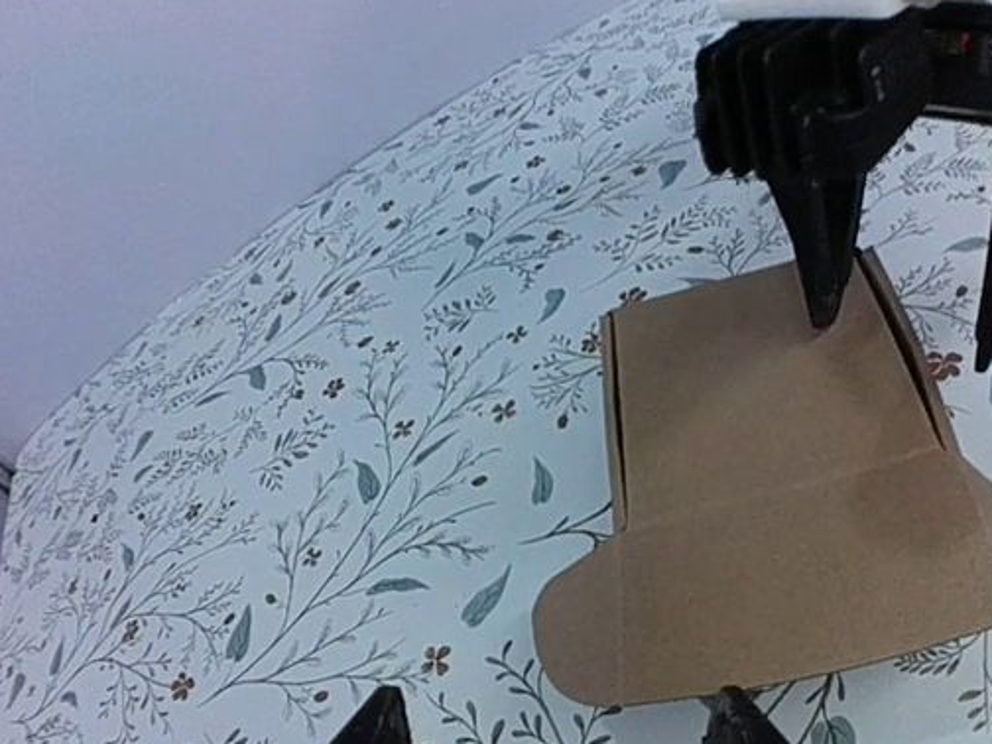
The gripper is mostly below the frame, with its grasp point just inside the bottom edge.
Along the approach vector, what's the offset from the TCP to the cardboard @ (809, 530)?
81 mm
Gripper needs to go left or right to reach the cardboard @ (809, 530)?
right
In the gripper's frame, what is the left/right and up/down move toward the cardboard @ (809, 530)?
right 71 mm / down 27 mm
